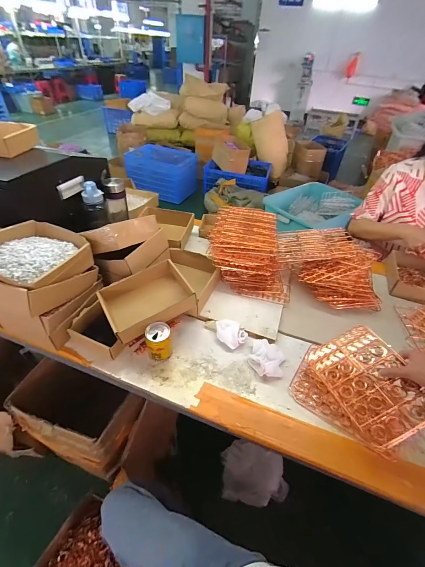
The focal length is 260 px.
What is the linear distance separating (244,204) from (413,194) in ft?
4.23

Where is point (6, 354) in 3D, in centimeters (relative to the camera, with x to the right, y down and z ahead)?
(-79.2, 27.2, 101.1)

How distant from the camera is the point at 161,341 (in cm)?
62.5

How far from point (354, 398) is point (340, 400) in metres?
0.03

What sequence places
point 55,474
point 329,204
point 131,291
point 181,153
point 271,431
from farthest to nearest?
point 181,153 → point 329,204 → point 55,474 → point 131,291 → point 271,431

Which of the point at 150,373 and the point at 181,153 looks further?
the point at 181,153

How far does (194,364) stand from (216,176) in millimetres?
1910

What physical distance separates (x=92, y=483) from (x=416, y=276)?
4.911 feet

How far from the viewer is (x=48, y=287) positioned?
0.58m

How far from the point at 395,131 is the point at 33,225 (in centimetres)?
277.5

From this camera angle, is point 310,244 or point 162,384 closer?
point 162,384

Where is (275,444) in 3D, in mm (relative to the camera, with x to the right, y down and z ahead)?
(135, 343, 561)

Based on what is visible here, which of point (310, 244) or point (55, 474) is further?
point (55, 474)

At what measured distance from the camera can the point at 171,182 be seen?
7.364 feet

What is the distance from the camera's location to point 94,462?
79.2 centimetres

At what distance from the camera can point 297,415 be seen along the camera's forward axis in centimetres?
59.0

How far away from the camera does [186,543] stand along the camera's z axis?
532 mm

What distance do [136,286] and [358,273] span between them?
635 mm

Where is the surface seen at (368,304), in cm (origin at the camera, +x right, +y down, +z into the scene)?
(46.2, 6.2, 77.9)

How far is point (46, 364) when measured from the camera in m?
0.85

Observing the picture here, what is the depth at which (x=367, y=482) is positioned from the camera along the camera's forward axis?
516 millimetres

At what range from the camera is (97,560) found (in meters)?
0.70

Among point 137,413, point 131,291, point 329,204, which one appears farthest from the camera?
point 329,204
